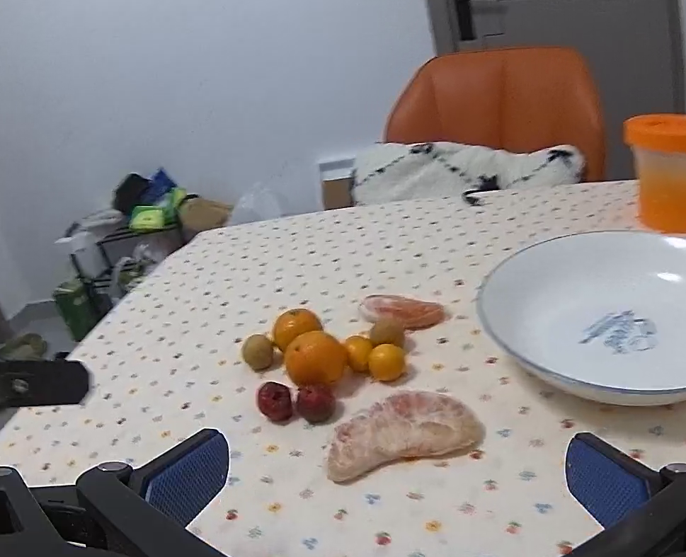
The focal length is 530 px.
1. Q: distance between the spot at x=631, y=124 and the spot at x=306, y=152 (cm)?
159
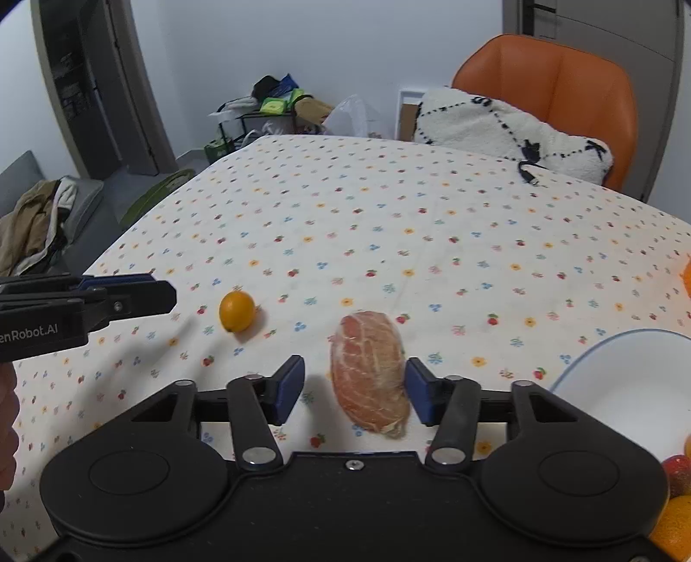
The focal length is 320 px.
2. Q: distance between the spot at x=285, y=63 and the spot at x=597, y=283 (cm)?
193
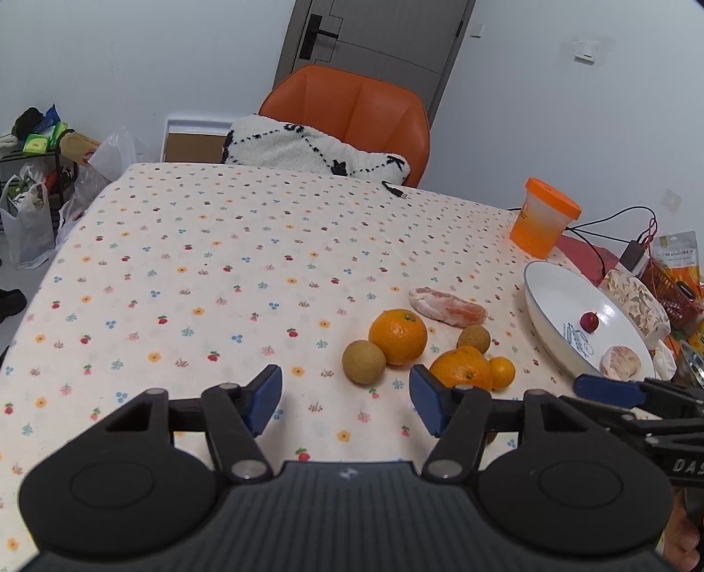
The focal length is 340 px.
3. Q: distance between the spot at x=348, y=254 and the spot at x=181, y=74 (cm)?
149
